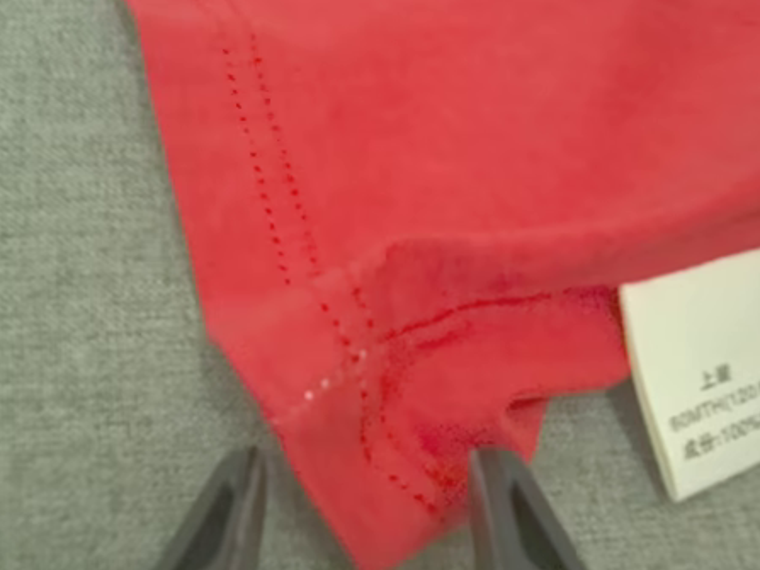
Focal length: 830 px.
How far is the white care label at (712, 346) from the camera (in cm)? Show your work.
True size ~ 3.0 cm
Edges: (692, 268), (745, 468)
Size in the image = sqrt((745 - 692)**2 + (468 - 268)**2) = 207 px
Depth = focal length * true size / size in the image = 830 * 3.0 / 207 = 12.0 cm
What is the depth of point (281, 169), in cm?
12.9
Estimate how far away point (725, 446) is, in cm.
11.7
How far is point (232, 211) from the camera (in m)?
0.124
